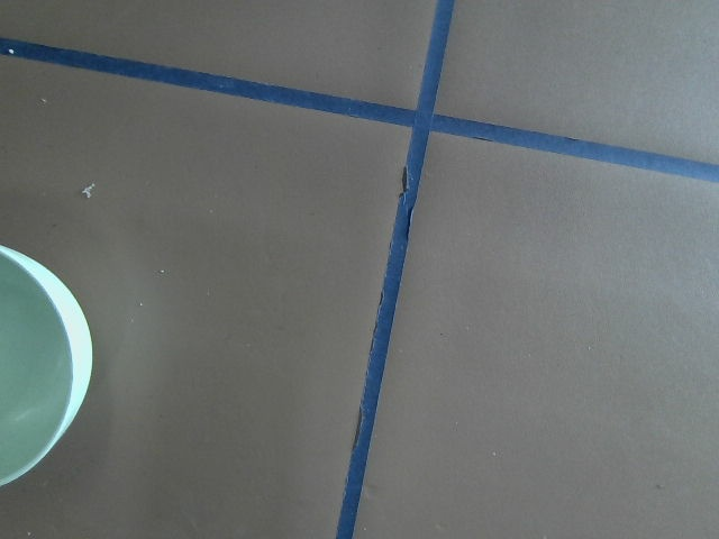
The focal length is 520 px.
Determine the distance from the point at (x=170, y=241) to the point at (x=693, y=447). Measure in inches.

13.4 inches.

Give me the depth of the point at (x=693, y=447). Measure in inches.

12.4 inches.

is the point at (x=442, y=233) closer than 8.6 inches to the camera
True or false?

False.

the depth at the point at (x=325, y=237)? Measure in inches.

12.3 inches.

depth from camera for the point at (x=388, y=331)
Measure in inches.

12.4 inches.

